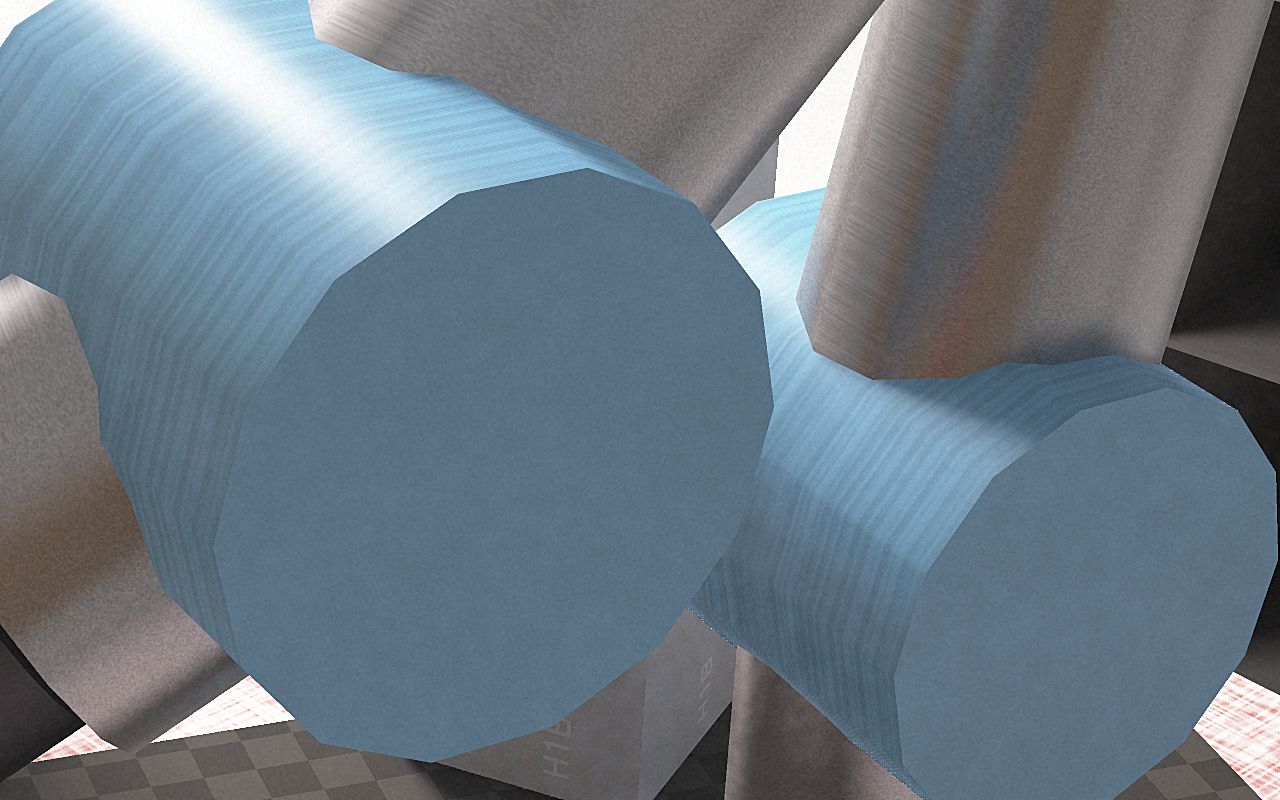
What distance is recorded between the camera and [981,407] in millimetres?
735

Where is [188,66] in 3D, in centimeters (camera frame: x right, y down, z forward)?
(-7.6, -5.6, 59.6)

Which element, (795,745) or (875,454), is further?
(795,745)

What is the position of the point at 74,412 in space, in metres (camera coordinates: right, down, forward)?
(-0.092, 0.002, 0.578)

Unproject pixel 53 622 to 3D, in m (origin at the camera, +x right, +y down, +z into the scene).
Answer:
(-0.096, 0.036, 0.580)

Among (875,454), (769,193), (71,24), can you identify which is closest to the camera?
(71,24)

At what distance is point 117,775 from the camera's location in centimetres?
100.3

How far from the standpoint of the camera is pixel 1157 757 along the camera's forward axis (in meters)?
0.79

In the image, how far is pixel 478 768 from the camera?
101.2 centimetres

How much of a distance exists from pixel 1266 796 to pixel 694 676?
0.17 m

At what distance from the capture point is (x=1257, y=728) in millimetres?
1062

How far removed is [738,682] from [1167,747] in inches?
3.86

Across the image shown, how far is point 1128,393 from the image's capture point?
0.73 m

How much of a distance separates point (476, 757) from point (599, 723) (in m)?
0.04

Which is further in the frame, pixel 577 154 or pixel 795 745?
pixel 795 745

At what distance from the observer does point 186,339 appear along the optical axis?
55.7 cm

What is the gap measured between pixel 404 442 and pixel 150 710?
7.5 centimetres

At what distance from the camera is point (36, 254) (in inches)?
23.41

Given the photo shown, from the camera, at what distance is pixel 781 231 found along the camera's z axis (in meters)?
0.80

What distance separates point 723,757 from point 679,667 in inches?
1.68

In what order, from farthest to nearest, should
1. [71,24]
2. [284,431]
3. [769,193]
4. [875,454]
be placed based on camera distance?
1. [769,193]
2. [875,454]
3. [71,24]
4. [284,431]

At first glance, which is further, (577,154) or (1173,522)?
(1173,522)

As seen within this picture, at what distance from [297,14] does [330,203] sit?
6.6 cm
